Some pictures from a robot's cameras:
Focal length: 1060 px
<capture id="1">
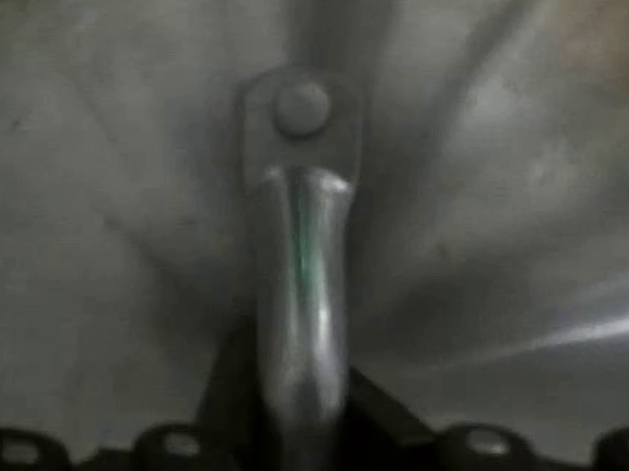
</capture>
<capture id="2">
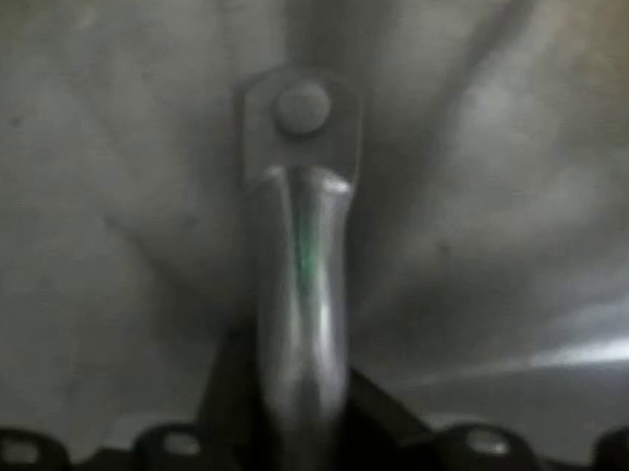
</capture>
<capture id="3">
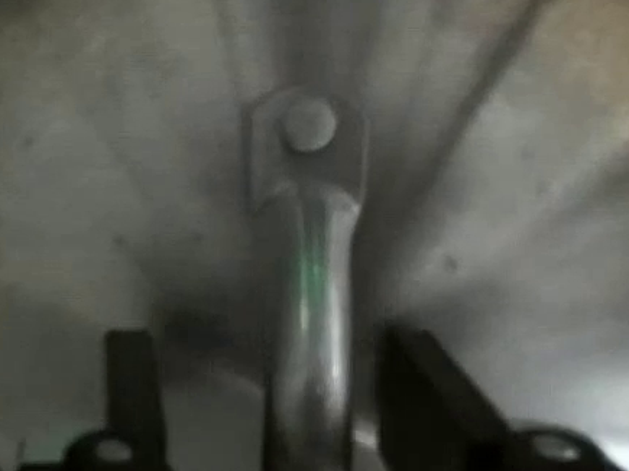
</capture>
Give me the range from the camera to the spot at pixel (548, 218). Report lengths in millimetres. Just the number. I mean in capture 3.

193

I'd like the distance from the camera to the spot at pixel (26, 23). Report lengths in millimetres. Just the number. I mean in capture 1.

184

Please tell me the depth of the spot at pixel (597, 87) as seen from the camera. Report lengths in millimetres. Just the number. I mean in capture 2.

191

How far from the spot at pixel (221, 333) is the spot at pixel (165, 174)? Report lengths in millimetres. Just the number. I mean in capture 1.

30

